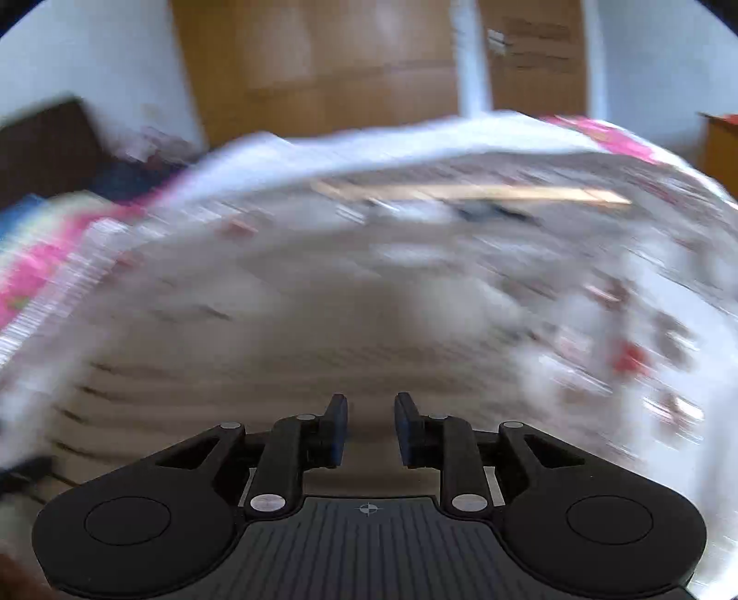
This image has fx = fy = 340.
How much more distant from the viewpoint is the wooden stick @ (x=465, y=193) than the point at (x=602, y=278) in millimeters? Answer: 213 mm
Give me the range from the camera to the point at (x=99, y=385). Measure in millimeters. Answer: 225 mm
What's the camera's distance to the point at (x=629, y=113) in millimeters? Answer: 1542 mm
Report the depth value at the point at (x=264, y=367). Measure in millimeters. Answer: 225 mm
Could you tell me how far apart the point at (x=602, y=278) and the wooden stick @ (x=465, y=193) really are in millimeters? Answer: 262 mm
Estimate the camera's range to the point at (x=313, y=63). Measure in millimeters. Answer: 1554 mm
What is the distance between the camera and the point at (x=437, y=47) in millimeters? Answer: 1464 mm
